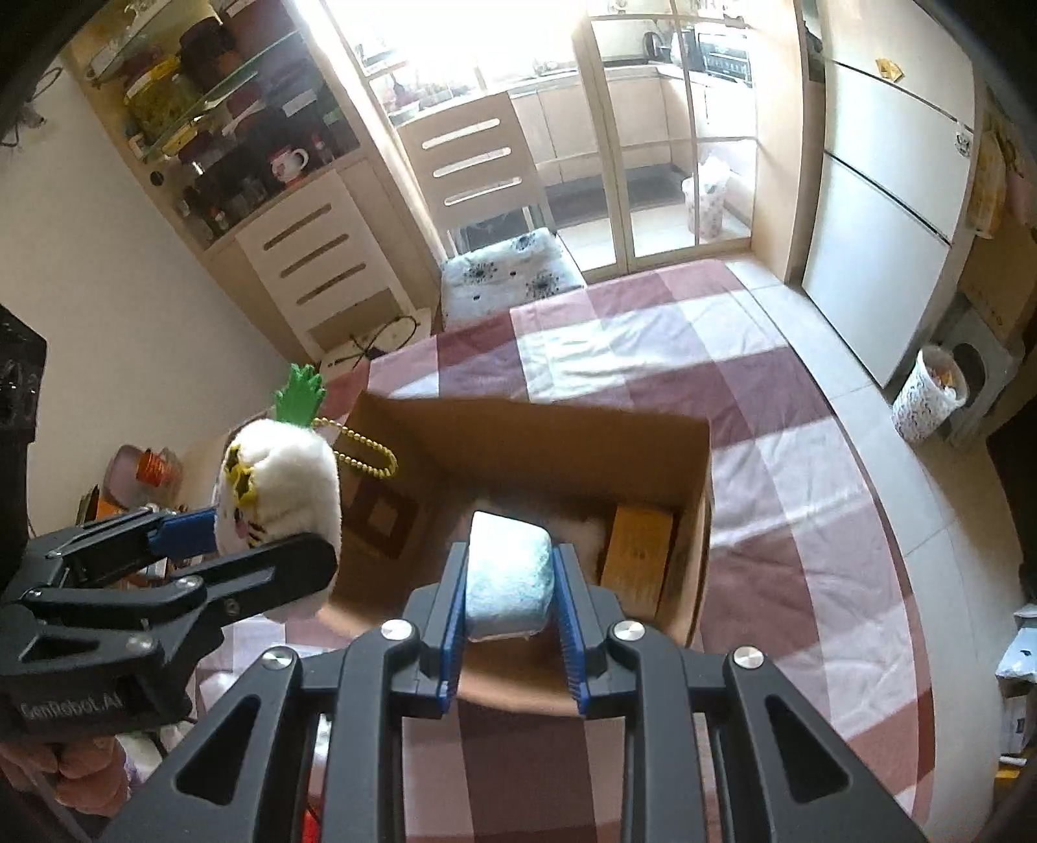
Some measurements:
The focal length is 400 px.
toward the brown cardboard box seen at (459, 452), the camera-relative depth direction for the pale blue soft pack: farther
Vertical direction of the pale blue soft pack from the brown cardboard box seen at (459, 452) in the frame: down
